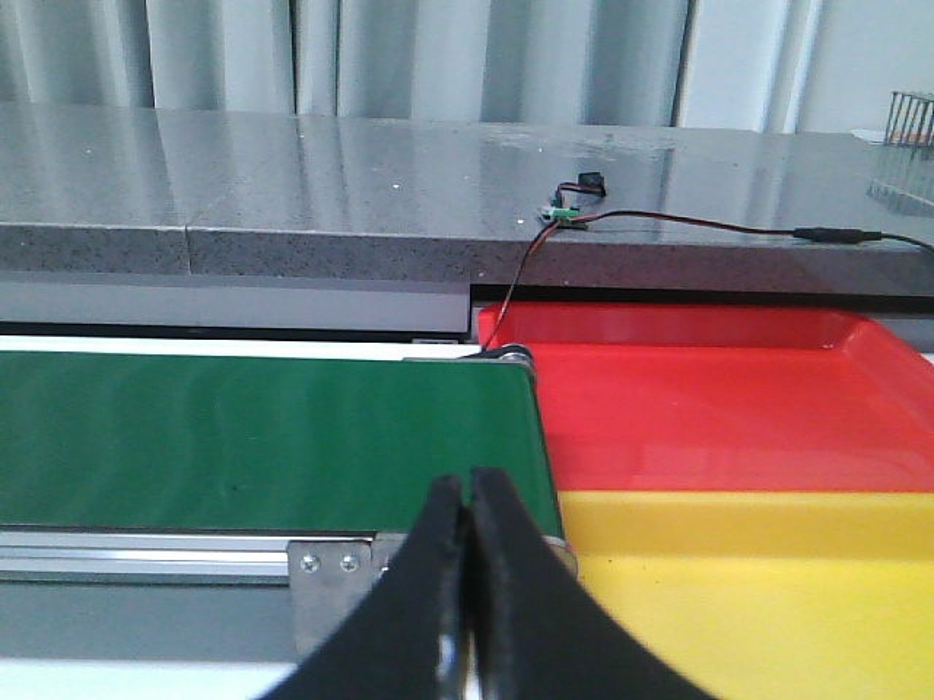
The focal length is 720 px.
You're trying to reach the yellow tray located at (782, 597). Move left or right?

right

Should the hand be moved left or right to match up with the red tray located at (663, 397)?

right

find the forward offset of the yellow tray located at (782, 597) from the fingertips along the gripper's pointing direction
Measure in centimetres. A rough figure will do. Digits only.

19

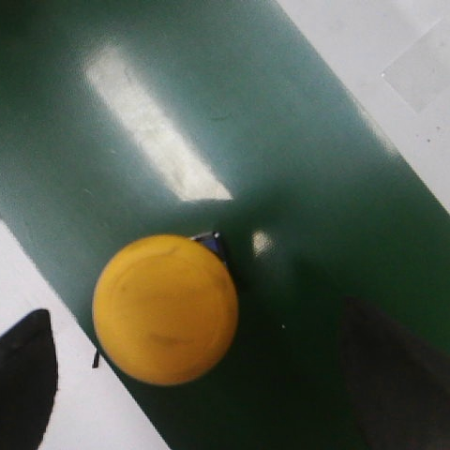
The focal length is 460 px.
You're trying to reach the yellow button located at (165, 305). Move left or right?

left

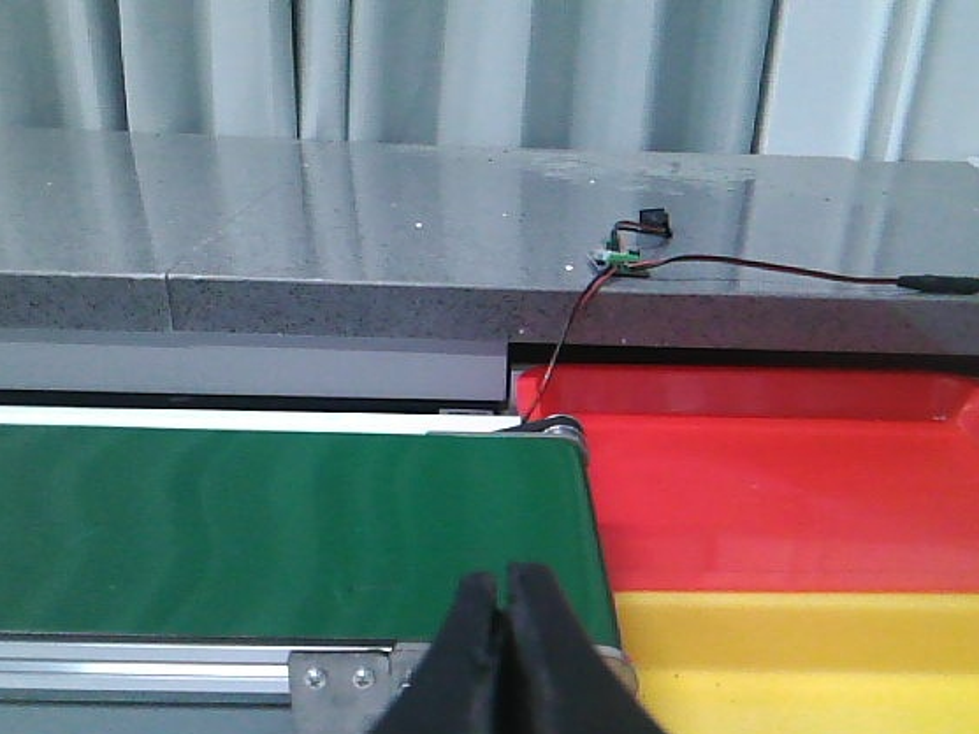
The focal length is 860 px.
You're trying to reach the red tray located at (739, 478). Move left or right?

right

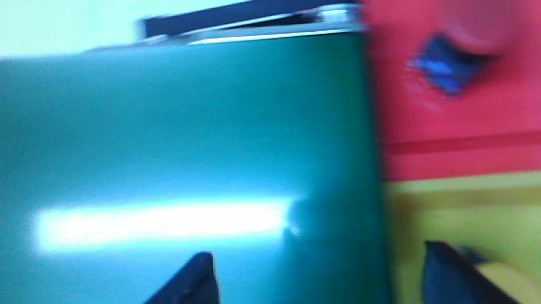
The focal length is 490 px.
You're trying to reach the yellow tray located at (514, 217). Move left or right?

right

